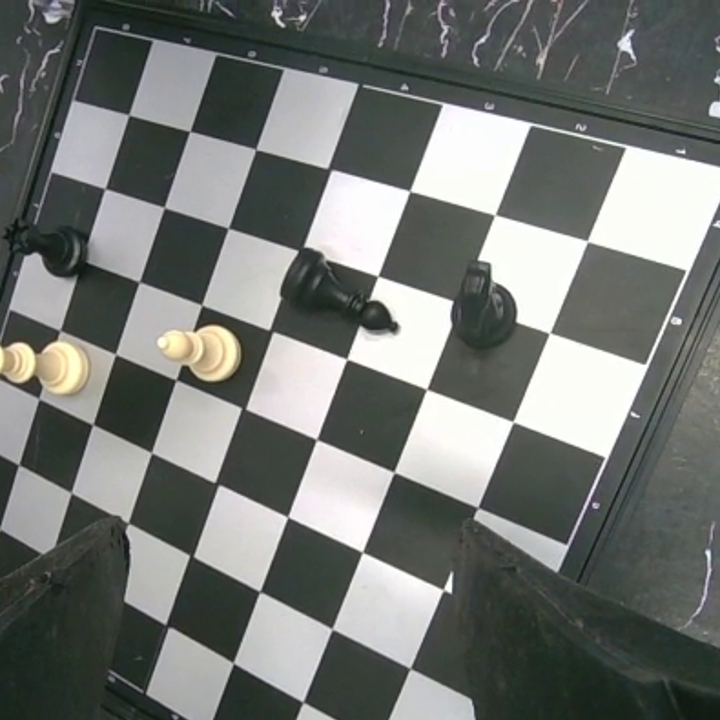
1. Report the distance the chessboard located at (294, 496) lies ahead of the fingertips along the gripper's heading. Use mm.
100 millimetres
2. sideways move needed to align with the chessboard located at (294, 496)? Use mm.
Right: 2 millimetres
